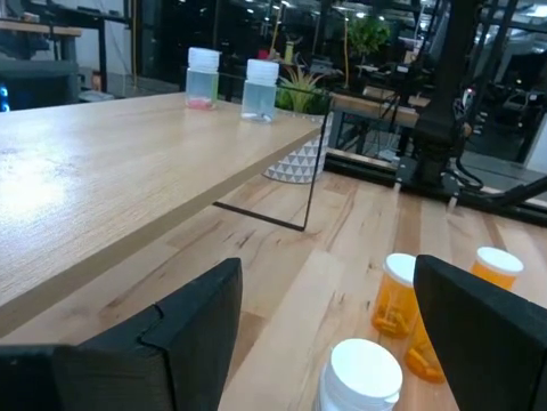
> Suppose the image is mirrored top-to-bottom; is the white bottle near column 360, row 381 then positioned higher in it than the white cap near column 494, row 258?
Yes.
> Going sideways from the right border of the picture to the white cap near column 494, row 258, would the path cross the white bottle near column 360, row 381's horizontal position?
No.
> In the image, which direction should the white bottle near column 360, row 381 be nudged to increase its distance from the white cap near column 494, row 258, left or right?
Left.
